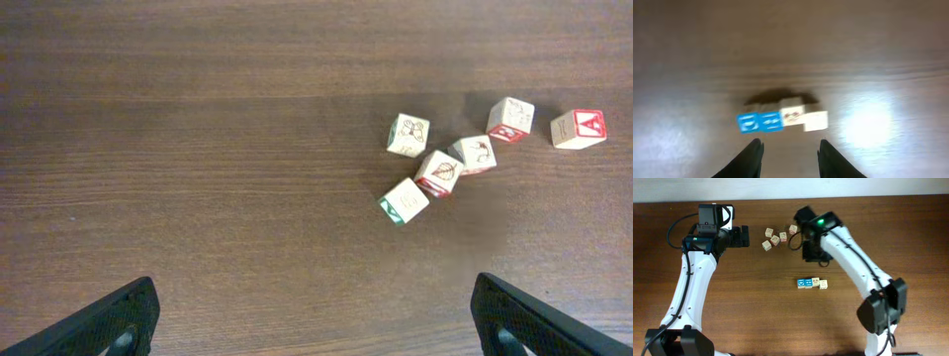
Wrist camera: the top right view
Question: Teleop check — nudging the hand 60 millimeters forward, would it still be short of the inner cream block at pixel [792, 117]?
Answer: yes

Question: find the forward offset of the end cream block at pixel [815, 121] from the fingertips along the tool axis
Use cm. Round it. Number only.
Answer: 11

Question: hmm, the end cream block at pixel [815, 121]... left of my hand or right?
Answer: right

